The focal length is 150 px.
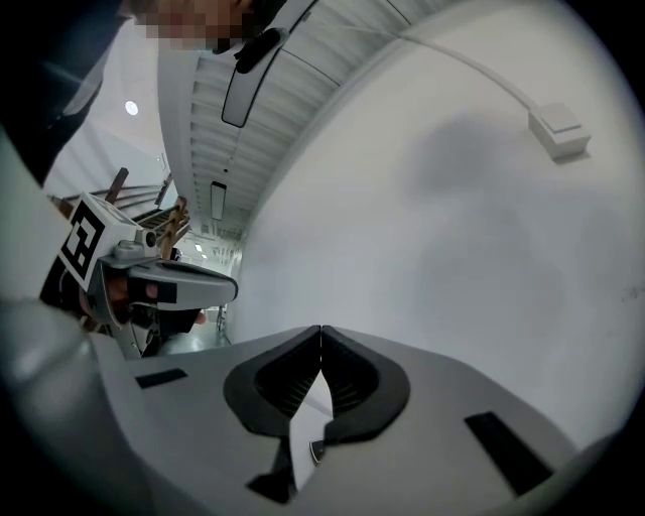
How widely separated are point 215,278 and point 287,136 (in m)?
1.73

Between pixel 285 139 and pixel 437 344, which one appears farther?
pixel 285 139

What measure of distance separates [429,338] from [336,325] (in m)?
0.25

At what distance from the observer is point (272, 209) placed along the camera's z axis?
1300mm

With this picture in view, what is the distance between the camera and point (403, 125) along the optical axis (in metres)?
0.32

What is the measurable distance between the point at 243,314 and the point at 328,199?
63.95 inches

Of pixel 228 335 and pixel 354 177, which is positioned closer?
pixel 354 177

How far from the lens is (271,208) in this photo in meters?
1.35

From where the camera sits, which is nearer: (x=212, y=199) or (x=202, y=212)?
(x=212, y=199)

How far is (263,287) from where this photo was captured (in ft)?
3.47

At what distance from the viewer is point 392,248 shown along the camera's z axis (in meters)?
0.31

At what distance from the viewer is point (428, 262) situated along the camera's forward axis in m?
0.24

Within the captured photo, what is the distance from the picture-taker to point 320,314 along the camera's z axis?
0.46 m

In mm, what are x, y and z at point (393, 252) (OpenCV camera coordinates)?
(146, -3, 304)

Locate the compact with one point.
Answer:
(314,449)

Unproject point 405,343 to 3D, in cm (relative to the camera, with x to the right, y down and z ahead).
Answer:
(15.2, 16.7, 24.2)

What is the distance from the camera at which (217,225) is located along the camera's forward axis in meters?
3.17

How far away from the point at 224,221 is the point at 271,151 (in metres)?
2.20
